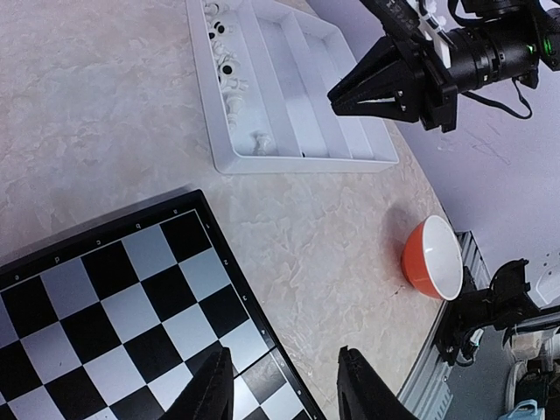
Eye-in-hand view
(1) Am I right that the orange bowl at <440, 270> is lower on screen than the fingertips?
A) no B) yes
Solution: A)
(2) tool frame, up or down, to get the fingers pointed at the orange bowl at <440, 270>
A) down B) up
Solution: A)
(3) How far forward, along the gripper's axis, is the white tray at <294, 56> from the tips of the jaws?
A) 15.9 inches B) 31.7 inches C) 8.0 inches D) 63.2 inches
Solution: A)
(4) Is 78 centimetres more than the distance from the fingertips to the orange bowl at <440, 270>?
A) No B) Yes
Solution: B)
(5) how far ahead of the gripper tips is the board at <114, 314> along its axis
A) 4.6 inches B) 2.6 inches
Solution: B)
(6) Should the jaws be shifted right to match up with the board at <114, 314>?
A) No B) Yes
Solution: A)
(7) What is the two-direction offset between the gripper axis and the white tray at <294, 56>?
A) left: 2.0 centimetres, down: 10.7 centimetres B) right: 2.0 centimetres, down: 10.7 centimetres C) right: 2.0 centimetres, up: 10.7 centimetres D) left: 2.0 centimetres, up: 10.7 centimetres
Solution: C)
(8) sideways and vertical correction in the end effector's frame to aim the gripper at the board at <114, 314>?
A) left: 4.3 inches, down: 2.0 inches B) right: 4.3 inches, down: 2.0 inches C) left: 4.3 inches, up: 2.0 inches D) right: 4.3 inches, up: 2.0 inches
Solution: A)
